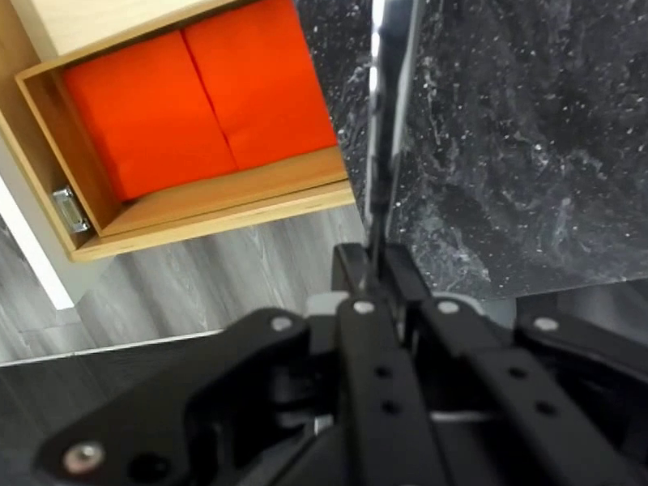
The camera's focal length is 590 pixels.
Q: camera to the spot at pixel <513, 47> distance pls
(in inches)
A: approx. 12.2 inches
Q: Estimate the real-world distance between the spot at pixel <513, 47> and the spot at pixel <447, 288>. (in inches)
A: approx. 5.9 inches
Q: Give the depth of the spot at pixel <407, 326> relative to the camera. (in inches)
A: approx. 5.6 inches
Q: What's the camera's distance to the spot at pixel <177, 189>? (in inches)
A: approx. 21.1 inches
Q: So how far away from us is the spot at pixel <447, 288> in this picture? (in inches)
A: approx. 15.2 inches
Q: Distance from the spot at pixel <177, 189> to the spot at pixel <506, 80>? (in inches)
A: approx. 12.5 inches
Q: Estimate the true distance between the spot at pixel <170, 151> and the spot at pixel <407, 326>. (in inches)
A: approx. 16.5 inches
